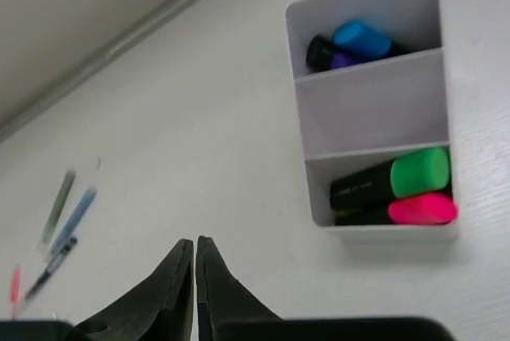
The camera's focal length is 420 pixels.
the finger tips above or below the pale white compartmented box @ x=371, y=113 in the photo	below
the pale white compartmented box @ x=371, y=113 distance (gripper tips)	0.229 meters
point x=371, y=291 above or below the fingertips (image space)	below
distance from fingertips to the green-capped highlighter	0.170 meters
